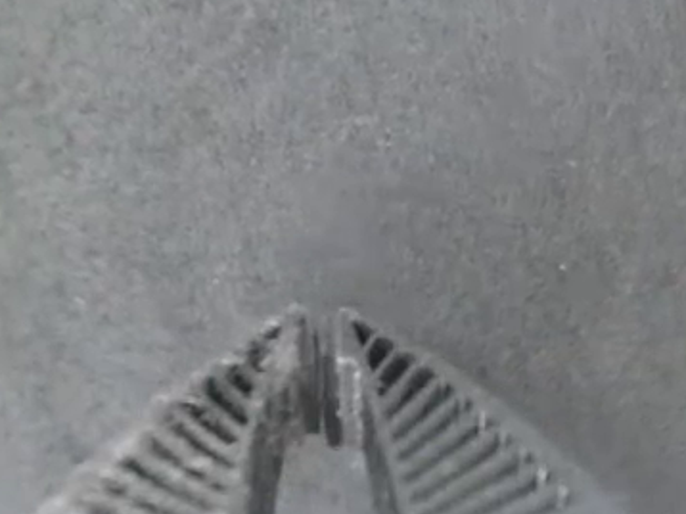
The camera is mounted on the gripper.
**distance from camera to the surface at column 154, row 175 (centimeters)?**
14.4 centimeters

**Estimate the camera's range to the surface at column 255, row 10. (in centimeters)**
14.3 centimeters

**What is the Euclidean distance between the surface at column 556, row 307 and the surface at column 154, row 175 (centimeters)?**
7.2 centimeters

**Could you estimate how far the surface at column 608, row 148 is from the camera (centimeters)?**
14.9 centimeters

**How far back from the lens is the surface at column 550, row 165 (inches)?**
5.8 inches

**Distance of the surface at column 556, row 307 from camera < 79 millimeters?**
no

